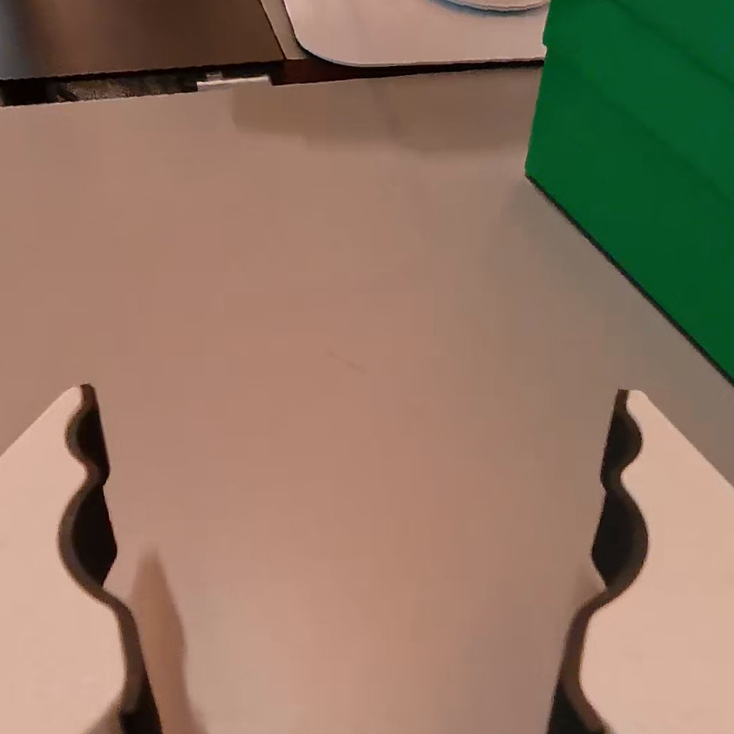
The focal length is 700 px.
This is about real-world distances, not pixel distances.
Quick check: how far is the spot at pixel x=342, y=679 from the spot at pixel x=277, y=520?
4.7cm
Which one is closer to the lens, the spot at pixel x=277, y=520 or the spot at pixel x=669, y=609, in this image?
The spot at pixel x=669, y=609
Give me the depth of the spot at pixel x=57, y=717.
6.5cm
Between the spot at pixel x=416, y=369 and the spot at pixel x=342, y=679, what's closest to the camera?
The spot at pixel x=342, y=679
